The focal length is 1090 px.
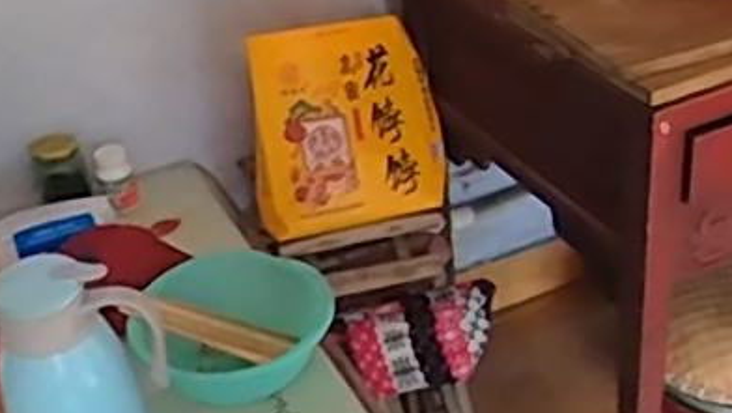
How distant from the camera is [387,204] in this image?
1.771 metres

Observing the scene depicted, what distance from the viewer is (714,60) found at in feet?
4.388

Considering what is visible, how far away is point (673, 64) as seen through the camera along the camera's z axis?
1.315 metres

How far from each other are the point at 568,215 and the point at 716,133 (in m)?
0.296

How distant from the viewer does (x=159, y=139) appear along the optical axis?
75.79 inches

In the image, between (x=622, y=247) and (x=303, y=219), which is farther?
(x=303, y=219)

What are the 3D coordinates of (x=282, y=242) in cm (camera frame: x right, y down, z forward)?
(-13.4, 5.7, 178.4)

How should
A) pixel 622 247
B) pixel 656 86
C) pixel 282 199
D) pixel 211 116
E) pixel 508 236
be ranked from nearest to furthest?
1. pixel 656 86
2. pixel 622 247
3. pixel 282 199
4. pixel 211 116
5. pixel 508 236

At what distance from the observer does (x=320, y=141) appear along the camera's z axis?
5.593 feet

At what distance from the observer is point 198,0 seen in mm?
1849

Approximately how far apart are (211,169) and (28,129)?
0.318 m

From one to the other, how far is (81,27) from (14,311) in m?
0.774

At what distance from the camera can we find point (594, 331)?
2.286 meters

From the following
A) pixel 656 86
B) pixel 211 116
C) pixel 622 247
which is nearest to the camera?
pixel 656 86

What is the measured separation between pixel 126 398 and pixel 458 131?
784 mm

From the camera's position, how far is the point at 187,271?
4.843 feet

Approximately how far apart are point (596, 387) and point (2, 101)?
1248 millimetres

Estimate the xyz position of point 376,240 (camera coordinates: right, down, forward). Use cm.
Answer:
(1.8, 5.6, 181.6)

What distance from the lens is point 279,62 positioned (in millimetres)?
1655

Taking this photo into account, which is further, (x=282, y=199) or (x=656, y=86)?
(x=282, y=199)

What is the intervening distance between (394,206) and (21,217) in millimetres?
574

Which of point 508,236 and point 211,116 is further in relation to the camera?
point 508,236

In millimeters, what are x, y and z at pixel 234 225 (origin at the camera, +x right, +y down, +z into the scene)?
(-212, 30, 1790)
